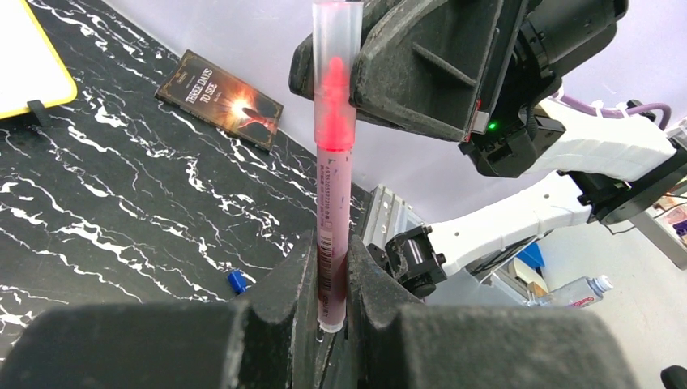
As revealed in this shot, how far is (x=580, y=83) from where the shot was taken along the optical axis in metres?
0.575

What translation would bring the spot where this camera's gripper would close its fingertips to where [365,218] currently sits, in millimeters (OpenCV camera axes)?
(59, 22, 547)

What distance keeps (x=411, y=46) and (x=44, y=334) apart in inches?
4.39

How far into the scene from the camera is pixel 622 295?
7.185 ft

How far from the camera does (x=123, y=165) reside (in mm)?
455

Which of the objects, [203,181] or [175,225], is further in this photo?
[203,181]

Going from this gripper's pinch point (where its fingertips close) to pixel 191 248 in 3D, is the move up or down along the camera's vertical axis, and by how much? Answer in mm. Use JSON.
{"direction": "down", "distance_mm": 45}

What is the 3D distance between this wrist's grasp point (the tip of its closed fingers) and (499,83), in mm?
105

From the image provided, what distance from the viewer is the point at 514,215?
1.474 ft

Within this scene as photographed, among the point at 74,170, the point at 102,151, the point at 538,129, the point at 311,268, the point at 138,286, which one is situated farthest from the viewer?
the point at 102,151

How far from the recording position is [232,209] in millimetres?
513

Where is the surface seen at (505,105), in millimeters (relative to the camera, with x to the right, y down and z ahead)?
(126, -69, 261)

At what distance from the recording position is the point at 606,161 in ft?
1.134

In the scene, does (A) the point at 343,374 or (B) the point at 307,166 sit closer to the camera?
(A) the point at 343,374

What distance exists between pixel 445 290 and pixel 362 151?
333mm

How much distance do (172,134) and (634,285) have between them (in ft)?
8.997

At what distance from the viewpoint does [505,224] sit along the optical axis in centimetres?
44.9

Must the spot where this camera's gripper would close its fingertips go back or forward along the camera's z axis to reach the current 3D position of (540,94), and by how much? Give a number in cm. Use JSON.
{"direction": "forward", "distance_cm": 9.9}

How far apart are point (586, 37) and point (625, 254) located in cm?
277.9

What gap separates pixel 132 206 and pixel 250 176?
0.631 feet

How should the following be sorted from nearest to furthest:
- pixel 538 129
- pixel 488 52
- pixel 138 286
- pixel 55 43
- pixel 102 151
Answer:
pixel 488 52 < pixel 538 129 < pixel 138 286 < pixel 102 151 < pixel 55 43

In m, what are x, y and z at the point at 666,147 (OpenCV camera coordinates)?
(0.332, -0.050, 0.349)

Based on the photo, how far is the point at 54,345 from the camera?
0.103 feet

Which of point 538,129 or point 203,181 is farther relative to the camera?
point 203,181

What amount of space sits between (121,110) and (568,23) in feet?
1.784

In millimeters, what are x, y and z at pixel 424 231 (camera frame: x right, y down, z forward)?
(120, 46, 486)

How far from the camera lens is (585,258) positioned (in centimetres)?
253.9
